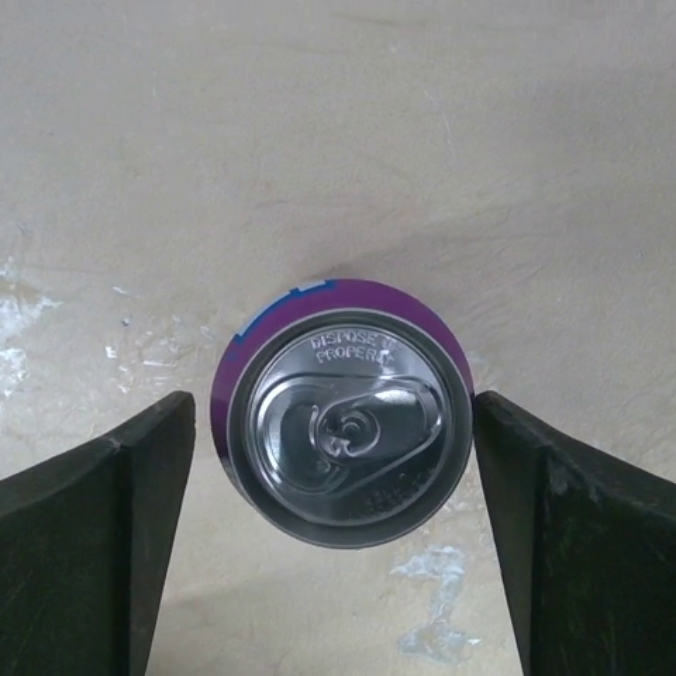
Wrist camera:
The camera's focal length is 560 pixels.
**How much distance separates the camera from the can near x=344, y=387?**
Approximately 0.121m.

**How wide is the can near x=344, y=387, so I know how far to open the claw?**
Approximately 0.059m.

